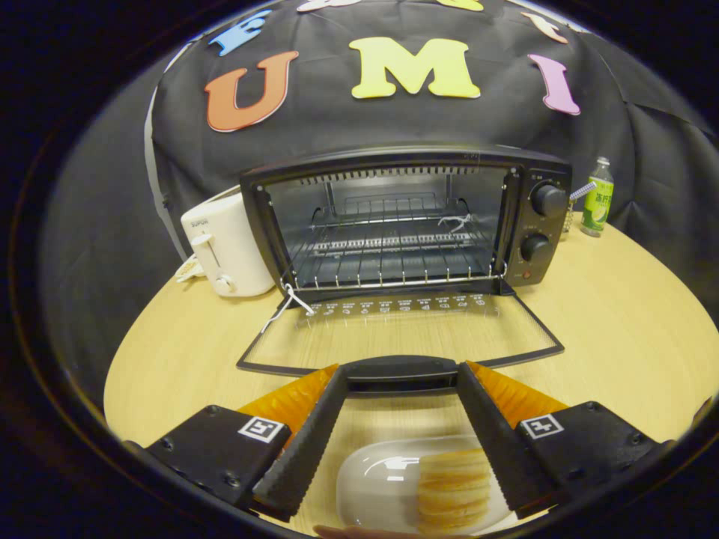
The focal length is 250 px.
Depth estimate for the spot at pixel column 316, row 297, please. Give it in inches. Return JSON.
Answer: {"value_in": 11.0}
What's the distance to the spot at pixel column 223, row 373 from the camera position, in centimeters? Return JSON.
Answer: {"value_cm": 22.8}
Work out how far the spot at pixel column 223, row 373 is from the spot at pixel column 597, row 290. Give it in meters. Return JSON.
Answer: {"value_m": 0.523}
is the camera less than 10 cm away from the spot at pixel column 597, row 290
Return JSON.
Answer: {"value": false}
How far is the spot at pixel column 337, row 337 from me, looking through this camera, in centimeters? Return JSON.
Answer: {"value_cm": 25.9}
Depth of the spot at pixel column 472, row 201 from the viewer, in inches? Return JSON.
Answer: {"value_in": 12.2}
